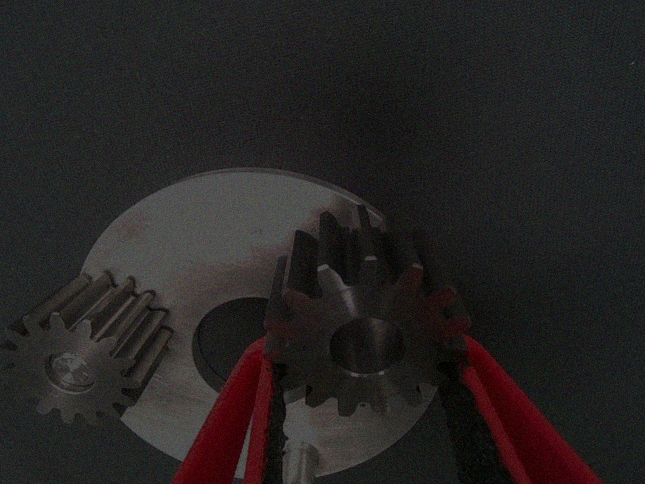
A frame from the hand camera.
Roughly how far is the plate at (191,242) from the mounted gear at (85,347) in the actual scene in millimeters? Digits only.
42
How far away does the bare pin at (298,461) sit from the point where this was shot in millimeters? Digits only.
155
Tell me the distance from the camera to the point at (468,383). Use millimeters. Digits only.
75
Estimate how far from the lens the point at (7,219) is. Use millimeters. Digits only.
132
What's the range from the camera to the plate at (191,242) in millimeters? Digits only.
126
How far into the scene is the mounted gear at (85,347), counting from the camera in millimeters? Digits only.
110
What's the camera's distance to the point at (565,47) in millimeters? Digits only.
110
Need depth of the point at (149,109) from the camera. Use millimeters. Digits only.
118
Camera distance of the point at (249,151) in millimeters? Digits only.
122
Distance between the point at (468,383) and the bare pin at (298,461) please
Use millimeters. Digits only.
106
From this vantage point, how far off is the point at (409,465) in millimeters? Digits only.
175
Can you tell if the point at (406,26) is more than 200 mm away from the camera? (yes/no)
no
